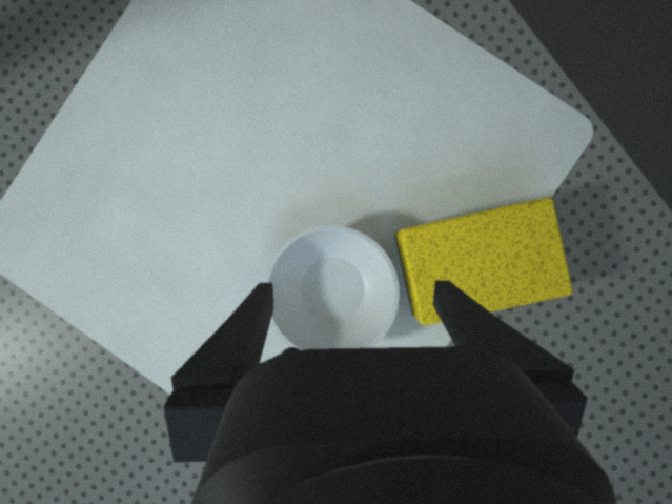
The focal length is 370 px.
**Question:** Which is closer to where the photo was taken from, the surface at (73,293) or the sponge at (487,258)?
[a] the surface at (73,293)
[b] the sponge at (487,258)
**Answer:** b

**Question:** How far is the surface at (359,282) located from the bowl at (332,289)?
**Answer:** 2 centimetres

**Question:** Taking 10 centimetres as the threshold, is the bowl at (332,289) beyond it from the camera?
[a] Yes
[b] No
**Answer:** a

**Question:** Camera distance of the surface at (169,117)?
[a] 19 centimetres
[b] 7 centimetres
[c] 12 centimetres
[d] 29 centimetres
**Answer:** d

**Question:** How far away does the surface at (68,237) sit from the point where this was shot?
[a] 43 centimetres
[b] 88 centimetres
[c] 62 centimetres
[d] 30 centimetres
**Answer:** d

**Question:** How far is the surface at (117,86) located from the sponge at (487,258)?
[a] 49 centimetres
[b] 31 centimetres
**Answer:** b

